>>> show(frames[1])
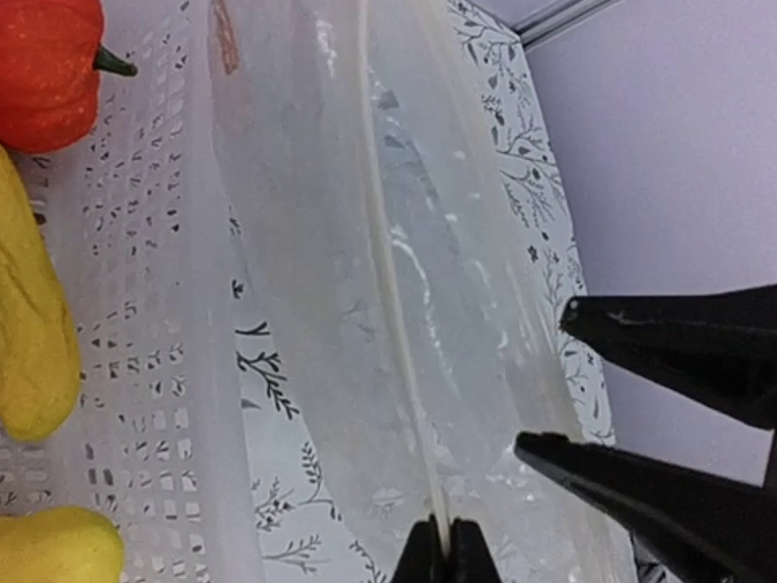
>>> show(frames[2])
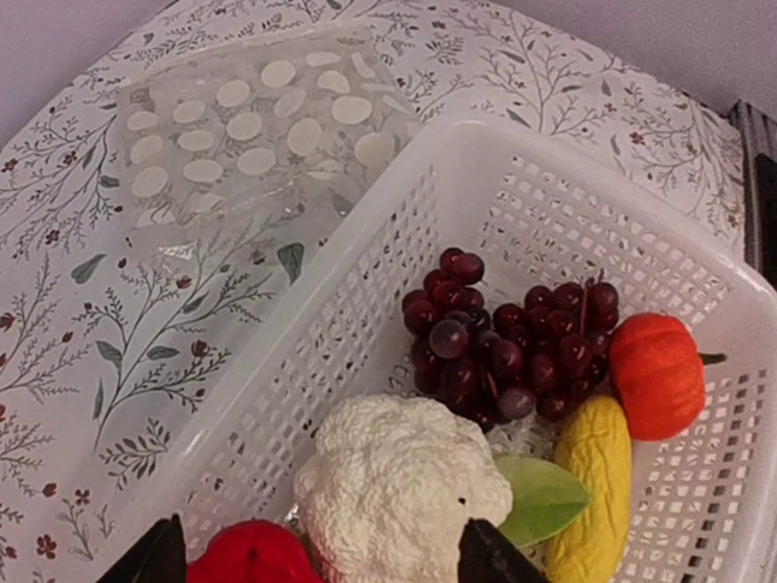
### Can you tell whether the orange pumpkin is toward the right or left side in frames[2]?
right

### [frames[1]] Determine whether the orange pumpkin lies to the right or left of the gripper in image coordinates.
left

